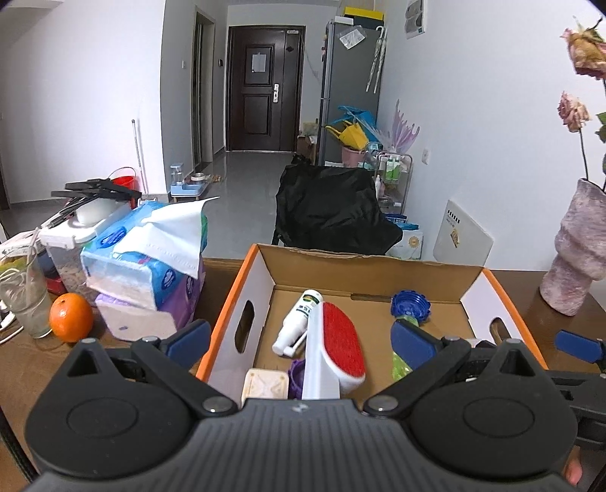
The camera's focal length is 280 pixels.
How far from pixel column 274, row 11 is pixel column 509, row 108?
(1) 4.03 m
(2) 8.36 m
(1) 4.03 m
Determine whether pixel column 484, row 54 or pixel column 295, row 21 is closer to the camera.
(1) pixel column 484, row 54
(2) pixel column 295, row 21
(1) pixel column 484, row 54
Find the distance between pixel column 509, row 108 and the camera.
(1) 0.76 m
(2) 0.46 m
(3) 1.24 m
(1) 0.76 m
